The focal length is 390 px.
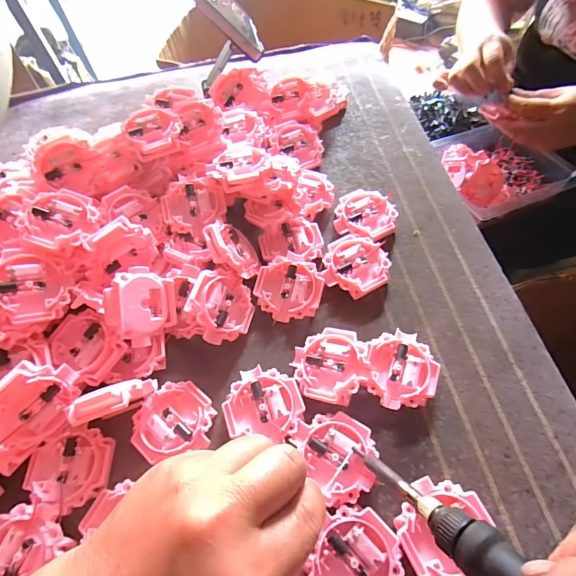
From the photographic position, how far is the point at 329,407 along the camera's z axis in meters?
0.26

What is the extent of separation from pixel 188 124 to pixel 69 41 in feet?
3.02

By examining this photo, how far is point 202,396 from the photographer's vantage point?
10.60 inches

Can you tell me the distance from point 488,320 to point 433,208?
0.12 metres

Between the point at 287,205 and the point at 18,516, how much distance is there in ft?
0.91

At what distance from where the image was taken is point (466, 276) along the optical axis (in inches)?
12.61

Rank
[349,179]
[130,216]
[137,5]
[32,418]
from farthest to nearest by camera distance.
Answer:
[137,5] > [349,179] > [130,216] > [32,418]

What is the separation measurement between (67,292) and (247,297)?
127mm

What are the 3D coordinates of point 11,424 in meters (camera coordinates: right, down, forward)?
(-0.168, 0.083, 0.238)

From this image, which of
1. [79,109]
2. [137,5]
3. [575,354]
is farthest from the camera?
[137,5]

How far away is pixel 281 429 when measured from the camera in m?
0.25

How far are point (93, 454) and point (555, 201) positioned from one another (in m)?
0.82

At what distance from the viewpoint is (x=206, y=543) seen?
0.15 m

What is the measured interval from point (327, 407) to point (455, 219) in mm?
207

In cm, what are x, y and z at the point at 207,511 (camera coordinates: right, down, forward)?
(-3.2, 8.8, 15.3)

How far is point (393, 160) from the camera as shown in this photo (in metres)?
0.39

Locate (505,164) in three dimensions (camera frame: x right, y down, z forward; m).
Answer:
(0.347, -0.196, 0.623)

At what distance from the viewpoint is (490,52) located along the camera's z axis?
512mm

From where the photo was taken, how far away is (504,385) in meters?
0.28

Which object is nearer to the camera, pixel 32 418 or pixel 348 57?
pixel 32 418

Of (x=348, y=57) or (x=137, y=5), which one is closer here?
(x=348, y=57)

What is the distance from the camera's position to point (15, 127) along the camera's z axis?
0.46 metres

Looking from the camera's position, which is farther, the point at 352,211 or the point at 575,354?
the point at 575,354
